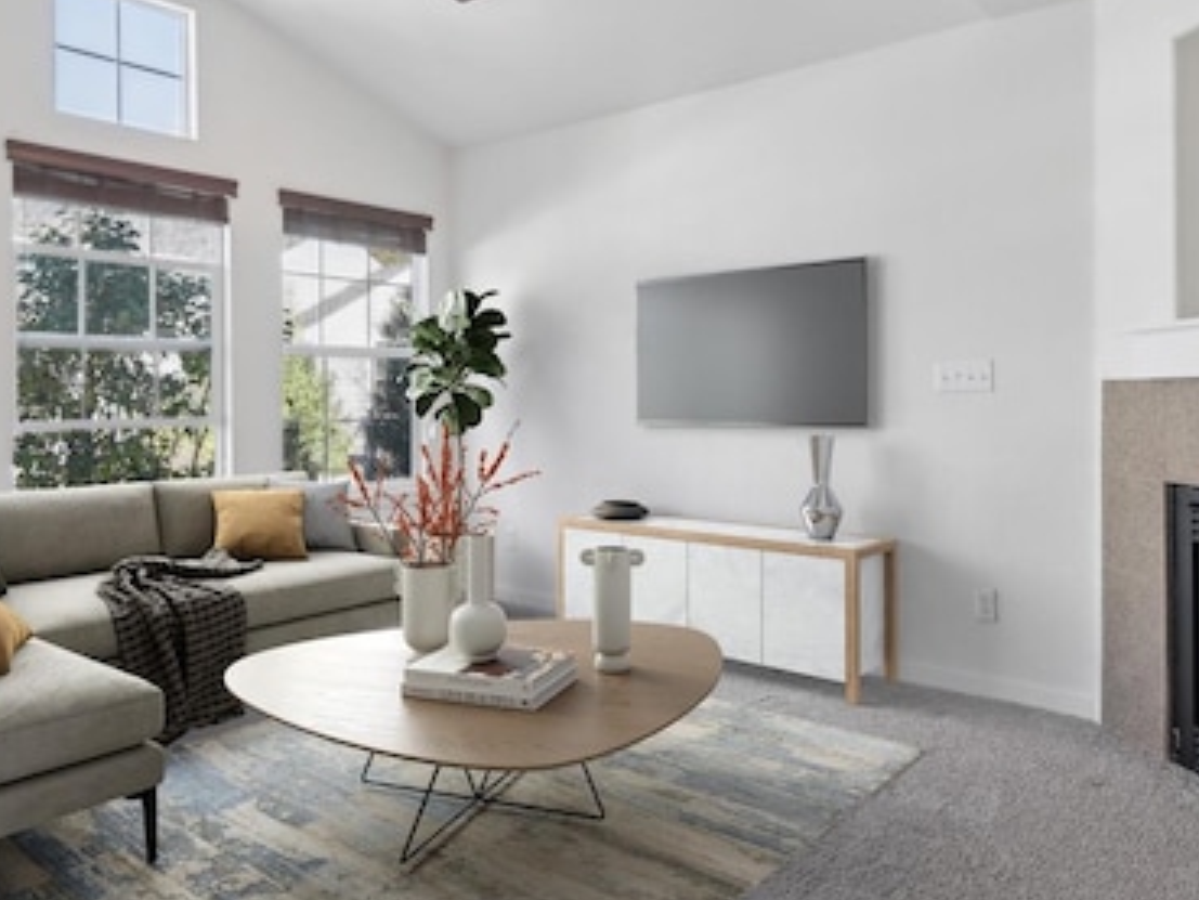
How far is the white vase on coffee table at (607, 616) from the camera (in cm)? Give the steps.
Edges: (611, 543), (611, 673)
Actual span ~ 35.2 cm
Apparent span = 673 - 543 = 130 px
Focal length ~ 960 px
Depth = focal length * actual span / apparent span = 960 * 35.2 / 130 = 259.9 cm
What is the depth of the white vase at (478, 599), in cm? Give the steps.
Edges: (477, 531), (477, 664)
Actual span ~ 34.7 cm
Apparent span = 664 - 531 = 133 px
Depth = focal length * actual span / apparent span = 960 * 34.7 / 133 = 250.5 cm
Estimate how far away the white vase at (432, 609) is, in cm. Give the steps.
Edges: (418, 563), (424, 655)
Actual span ~ 26.2 cm
Apparent span = sqrt((424 - 418)**2 + (655 - 563)**2) = 92 px
Depth = focal length * actual span / apparent span = 960 * 26.2 / 92 = 273.4 cm
